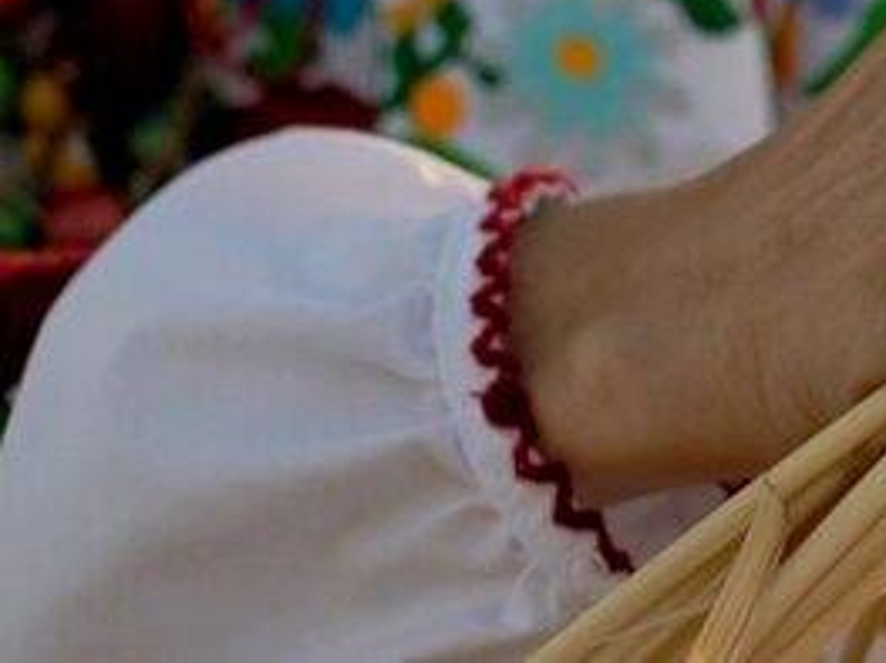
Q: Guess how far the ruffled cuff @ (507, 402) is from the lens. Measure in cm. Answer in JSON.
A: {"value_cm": 110.3}
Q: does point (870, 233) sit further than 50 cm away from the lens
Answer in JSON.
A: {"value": true}
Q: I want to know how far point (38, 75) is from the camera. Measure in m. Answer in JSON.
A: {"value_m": 1.350}
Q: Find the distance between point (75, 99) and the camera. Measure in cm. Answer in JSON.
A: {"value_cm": 134.5}
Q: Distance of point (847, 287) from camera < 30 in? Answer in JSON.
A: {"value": false}
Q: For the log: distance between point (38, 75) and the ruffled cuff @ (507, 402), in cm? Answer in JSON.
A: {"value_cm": 28.4}
